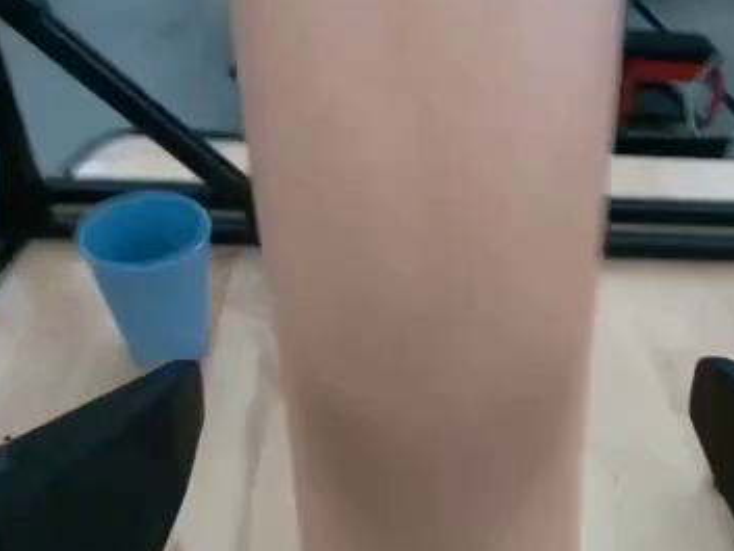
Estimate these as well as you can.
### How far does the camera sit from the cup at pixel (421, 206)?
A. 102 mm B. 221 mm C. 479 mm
A

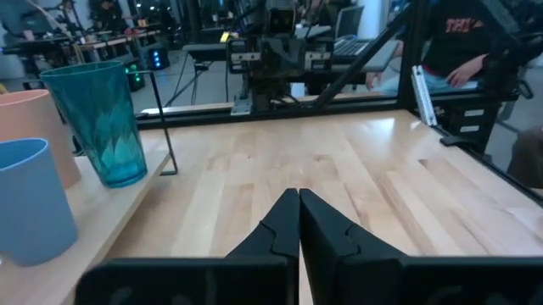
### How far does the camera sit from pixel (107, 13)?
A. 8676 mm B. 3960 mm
B

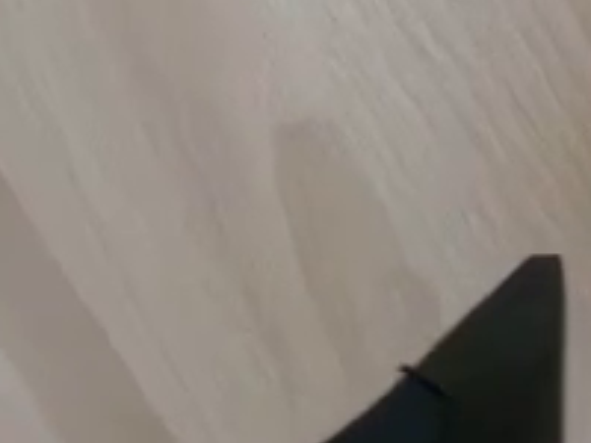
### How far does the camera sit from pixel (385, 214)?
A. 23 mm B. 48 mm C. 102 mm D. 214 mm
D

